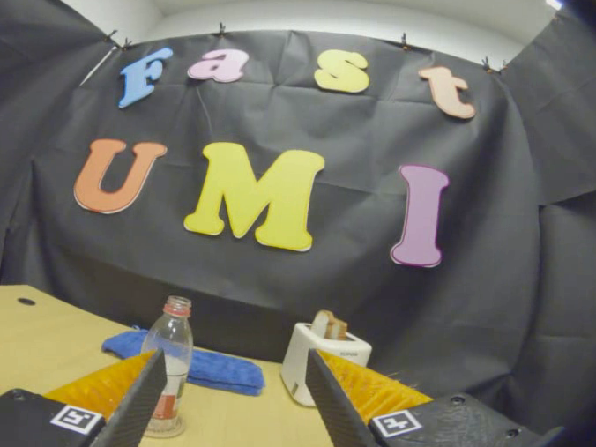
is pixel (352, 206) closer than 100 cm to the camera -> yes
Is pixel (271, 190) less than 100 cm from the camera? -> yes
Which is more close to camera, pixel (324, 396) or pixel (33, 227)? -> pixel (324, 396)
How far does pixel (350, 257) lie from the point of view of this shot, in cm? -> 71.5 cm
Camera distance of pixel (271, 274), in cm? -> 70.7 cm
Estimate the true distance between pixel (432, 340) and pixel (271, 274). Answer in cm. -> 49.9 cm
distance camera pixel (432, 340)
Answer in cm. -> 65.2 cm
